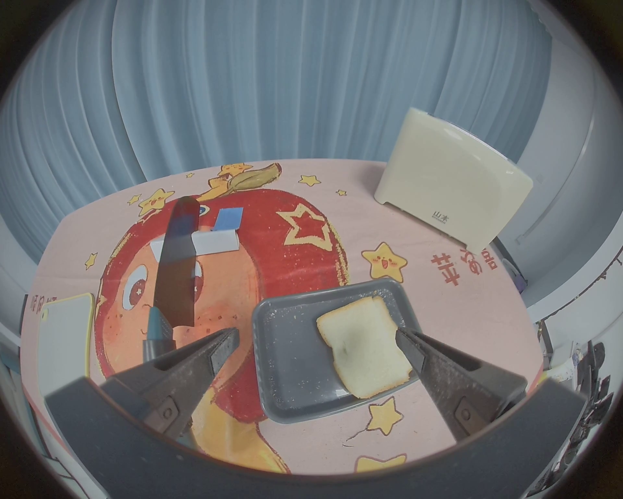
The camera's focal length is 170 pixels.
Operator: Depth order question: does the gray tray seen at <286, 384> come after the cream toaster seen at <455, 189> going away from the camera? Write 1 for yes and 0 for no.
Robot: 0
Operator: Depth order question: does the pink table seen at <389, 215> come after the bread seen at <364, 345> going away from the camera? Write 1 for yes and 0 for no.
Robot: 1
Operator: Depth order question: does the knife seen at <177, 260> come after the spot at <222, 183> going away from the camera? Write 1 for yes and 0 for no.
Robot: 0
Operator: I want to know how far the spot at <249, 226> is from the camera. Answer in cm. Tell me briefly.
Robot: The camera sees the spot at <249, 226> at a depth of 22.5 cm.
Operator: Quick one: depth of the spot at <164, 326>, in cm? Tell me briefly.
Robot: The camera is separated from the spot at <164, 326> by 8.8 cm.
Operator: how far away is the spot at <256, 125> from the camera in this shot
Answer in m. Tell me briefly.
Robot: Relative to the camera, the spot at <256, 125> sits at a depth of 0.652 m.
